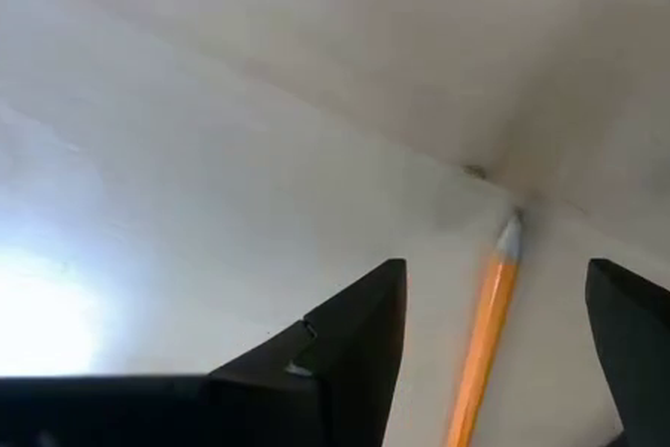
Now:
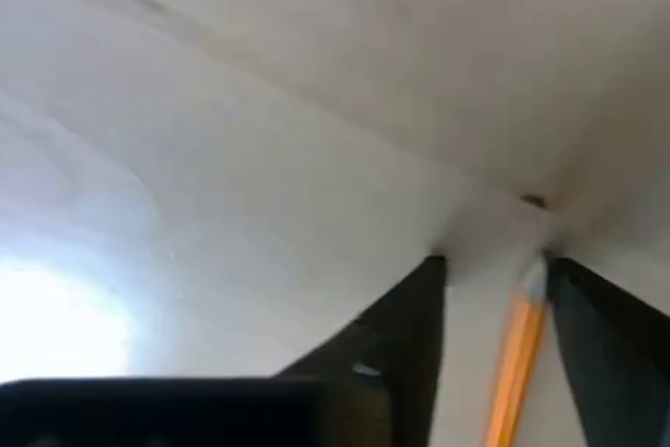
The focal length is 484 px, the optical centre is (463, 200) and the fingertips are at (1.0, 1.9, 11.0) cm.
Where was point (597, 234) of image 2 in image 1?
[536, 202]
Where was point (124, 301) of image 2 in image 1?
[77, 276]
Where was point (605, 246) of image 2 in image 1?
[544, 213]
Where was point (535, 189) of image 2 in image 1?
[476, 161]
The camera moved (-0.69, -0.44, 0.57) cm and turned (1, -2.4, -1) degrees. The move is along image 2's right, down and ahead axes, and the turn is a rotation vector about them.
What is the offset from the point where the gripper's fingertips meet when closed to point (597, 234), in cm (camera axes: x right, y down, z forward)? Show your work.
Match in image 1: (536, 202)
Lens distortion: small
With the camera's turn undone = (536, 202) rotated by (-1, 2.4, 1) degrees = (557, 212)
Parallax in x = 557 - 597 = -40 px
Pixels from centre = 557 - 463 = 94 px
Depth = (focal length × move right - pixels from centre × move ahead) / parallax = (484 × (-0.69) - 94 × 0.57) / (-40) = (-333.96 - 53.58) / (-40) = -387.54 / (-40) = 9.7 cm
Right of the camera = (x - centre x) × depth / focal length = (597 - 463) × 9.7 / 484 = 2.7 cm
Down from the camera = (y - centre y) × depth / focal length = (234 - 200) × 9.7 / 484 = 0.7 cm
Offset = (right, down, depth) - fingertips = (2.7, 0.7, 9.7) - (1.0, 1.9, 11.0) = (1.7, -1.2, -1.3) cm
Between the fingers? maybe
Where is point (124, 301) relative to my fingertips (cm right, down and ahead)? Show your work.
Match in image 1: (77, 276)
Lens distortion: small
With the camera's turn undone = (77, 276) rotated by (-1, 2.4, 1) degrees = (107, 276)
Parallax in y = 276 - 301 = -25 px
Pixels from centre = 276 - 200 = 76 px
Depth = (focal length × move down - pixels from centre × move ahead) / parallax = (484 × (-0.44) - 76 × 0.57) / (-25) = (-212.96 - 43.32) / (-25) = -256.28 / (-25) = 10.3 cm
Right of the camera = (x - centre x) × depth / focal length = (124 - 463) × 10.3 / 484 = -7.2 cm
Down from the camera = (y - centre y) × depth / focal length = (301 - 200) × 10.3 / 484 = 2.1 cm
Offset = (right, down, depth) - fingertips = (-7.2, 2.1, 10.3) - (1.0, 1.9, 11.0) = (-8.2, 0.2, -0.7) cm
Between the fingers? no
